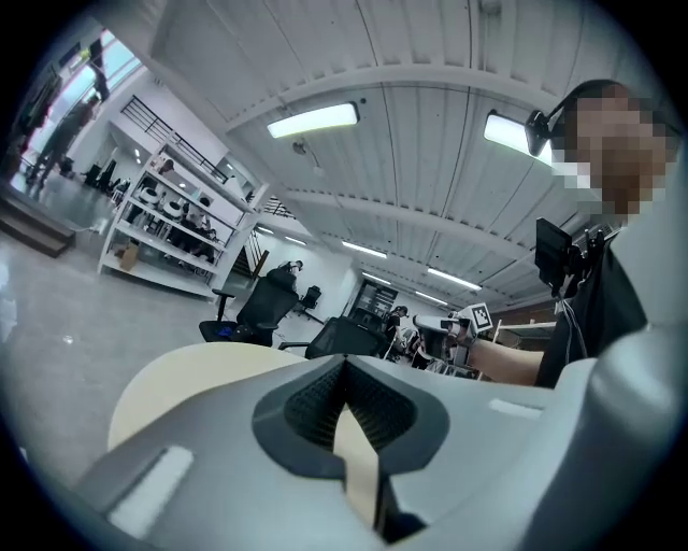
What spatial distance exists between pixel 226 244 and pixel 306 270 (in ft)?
9.884

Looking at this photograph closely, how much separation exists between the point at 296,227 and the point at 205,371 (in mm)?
5169

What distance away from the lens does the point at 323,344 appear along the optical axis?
1.398 meters

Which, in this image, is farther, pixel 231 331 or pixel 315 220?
pixel 315 220

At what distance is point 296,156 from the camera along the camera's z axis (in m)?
2.327

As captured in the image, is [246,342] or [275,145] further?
[275,145]

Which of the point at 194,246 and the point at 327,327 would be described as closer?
the point at 327,327

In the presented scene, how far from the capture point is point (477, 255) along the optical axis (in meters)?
2.540

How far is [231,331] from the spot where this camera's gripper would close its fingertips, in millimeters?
1508

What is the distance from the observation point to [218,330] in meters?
1.135

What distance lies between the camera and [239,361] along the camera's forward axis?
0.551 m

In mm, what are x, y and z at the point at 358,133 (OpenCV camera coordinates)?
(162, -1660, 1556)

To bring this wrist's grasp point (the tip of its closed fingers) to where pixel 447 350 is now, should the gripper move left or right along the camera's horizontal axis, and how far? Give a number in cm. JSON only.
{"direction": "right", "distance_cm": 24.4}

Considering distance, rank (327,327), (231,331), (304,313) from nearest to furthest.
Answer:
(231,331), (327,327), (304,313)

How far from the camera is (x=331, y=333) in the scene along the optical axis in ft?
4.792

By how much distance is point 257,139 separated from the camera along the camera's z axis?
2143mm

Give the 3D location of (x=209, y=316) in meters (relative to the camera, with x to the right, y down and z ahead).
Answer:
(-2.116, 0.662, 2.056)

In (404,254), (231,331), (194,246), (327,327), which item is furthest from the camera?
(404,254)

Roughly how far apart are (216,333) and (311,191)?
10.301ft

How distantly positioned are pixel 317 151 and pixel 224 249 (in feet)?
7.821

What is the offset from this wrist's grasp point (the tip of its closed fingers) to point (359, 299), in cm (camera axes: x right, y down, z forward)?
(51.6, 83.5, 553.8)

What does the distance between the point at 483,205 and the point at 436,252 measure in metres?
1.719

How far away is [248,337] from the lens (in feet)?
4.022

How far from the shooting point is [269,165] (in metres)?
2.826

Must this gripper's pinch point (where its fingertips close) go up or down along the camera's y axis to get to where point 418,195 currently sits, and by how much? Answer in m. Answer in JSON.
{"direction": "up", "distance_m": 1.195}

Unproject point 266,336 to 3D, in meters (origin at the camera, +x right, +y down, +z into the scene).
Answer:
(-0.725, 0.570, 1.358)

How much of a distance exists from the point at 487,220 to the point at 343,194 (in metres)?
2.436
